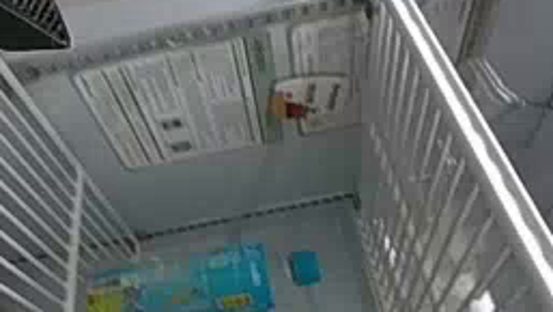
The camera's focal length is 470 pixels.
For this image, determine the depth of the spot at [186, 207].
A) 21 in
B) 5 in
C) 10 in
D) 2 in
A

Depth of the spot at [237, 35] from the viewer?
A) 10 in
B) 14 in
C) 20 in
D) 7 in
B

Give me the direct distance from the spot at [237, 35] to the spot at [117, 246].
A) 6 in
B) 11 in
B

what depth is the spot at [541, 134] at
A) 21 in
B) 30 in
A

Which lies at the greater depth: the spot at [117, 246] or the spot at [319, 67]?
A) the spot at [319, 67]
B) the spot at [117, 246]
B

